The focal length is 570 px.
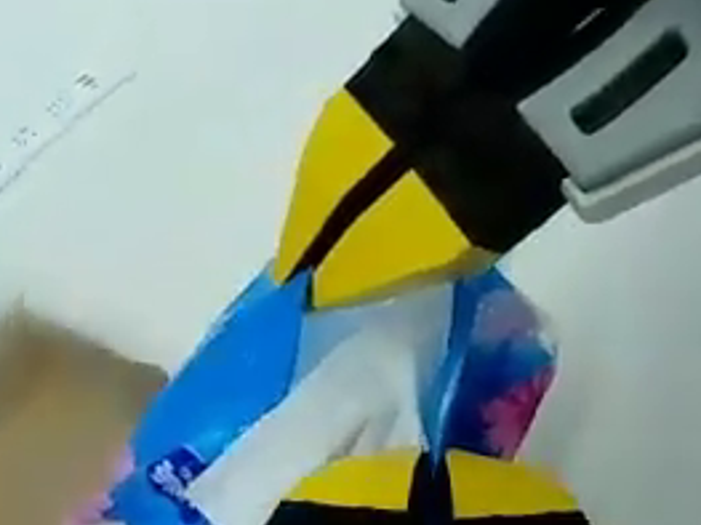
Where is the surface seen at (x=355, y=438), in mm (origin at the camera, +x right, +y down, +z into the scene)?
(0, 39, 121)

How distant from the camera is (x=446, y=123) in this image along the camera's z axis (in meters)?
0.107

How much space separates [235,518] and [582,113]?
0.356 ft

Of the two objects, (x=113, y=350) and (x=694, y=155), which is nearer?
(x=694, y=155)

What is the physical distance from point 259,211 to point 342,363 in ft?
0.897

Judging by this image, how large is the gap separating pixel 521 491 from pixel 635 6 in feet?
0.302

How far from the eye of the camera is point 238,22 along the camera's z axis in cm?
51.2

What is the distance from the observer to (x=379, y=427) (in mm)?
122

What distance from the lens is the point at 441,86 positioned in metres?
0.107

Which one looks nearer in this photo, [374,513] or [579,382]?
[374,513]

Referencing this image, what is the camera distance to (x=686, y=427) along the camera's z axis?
0.984 ft

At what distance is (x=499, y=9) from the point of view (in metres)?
0.101

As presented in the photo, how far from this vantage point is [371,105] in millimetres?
115

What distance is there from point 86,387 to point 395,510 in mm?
229

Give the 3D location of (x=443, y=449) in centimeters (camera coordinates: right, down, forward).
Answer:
(1.9, 4.1, 11.7)

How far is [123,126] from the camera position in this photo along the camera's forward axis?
428 millimetres

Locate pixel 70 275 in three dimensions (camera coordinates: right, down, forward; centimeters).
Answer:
(-19.2, 1.4, 35.1)

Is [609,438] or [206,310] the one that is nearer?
[609,438]

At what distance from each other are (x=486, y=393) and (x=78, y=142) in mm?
406

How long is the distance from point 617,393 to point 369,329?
0.255 meters

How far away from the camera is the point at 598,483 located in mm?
285

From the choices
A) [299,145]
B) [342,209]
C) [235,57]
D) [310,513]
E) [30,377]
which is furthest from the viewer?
[235,57]

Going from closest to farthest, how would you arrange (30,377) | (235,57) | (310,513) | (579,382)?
(310,513) → (30,377) → (579,382) → (235,57)
